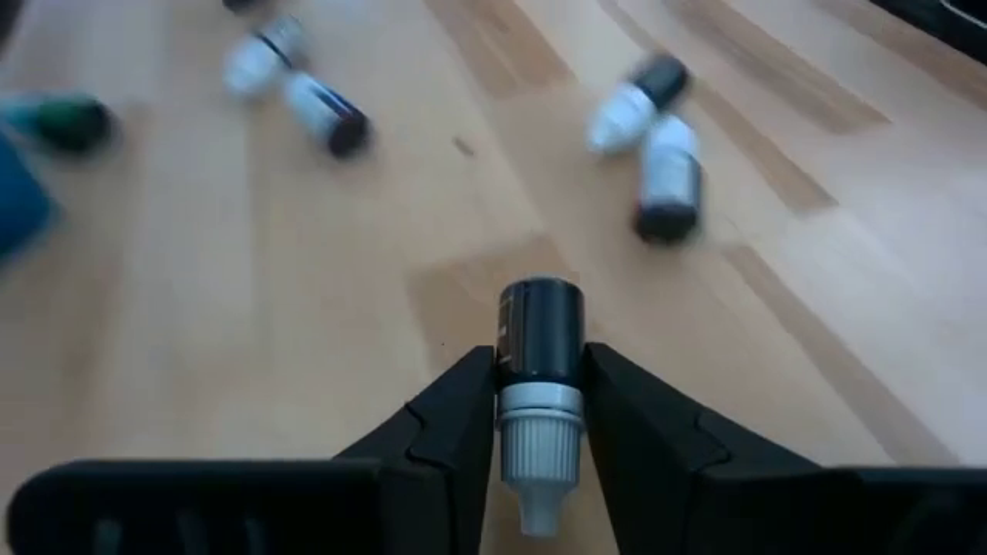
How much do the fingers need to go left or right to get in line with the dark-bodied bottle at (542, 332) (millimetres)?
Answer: I'd say 1mm to the left.
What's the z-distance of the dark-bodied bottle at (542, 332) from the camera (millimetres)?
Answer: It's roughly 99mm from the lens.
